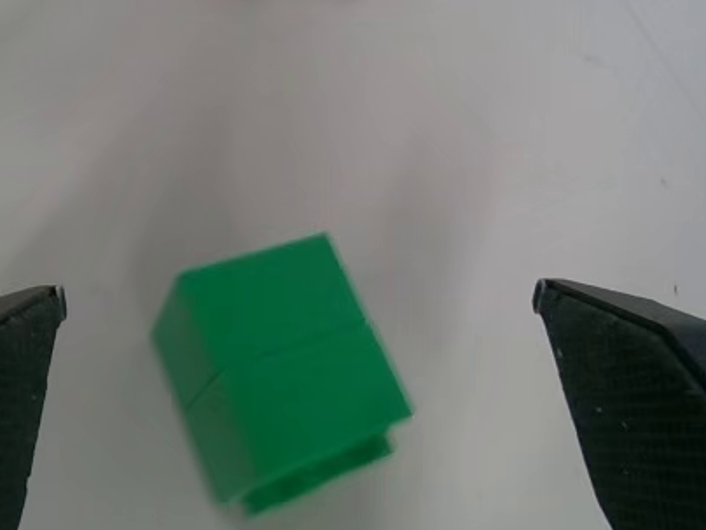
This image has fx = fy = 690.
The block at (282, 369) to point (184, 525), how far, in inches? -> 1.5 in
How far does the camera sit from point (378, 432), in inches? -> 5.0 in
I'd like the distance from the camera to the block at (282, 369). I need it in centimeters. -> 12.1 cm
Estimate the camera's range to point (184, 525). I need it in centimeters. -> 12.8 cm
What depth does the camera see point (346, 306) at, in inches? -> 5.2 in
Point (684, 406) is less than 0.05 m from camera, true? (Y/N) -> N
